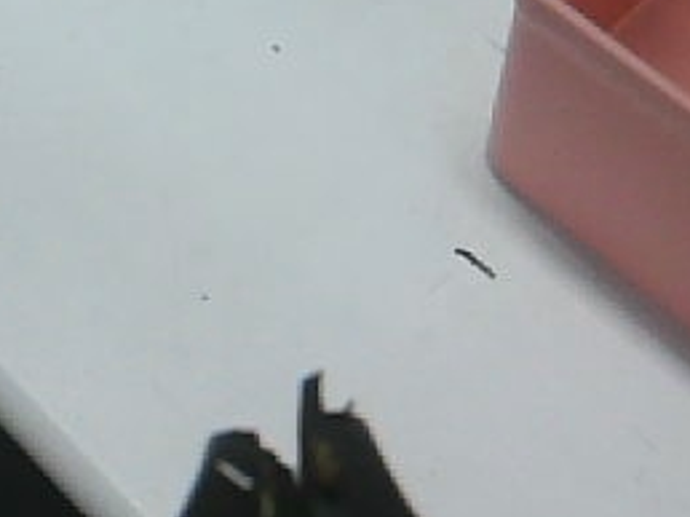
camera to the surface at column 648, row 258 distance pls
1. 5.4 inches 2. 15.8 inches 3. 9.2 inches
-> 2.
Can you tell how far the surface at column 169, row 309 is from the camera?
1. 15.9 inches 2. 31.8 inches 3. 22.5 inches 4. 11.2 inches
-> 1.
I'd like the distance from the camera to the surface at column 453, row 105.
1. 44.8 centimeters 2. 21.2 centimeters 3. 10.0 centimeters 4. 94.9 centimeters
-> 1.
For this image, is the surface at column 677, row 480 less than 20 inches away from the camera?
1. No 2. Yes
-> 2.
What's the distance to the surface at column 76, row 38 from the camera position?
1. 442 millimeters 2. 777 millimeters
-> 1.
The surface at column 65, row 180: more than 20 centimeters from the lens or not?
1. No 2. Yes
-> 2.
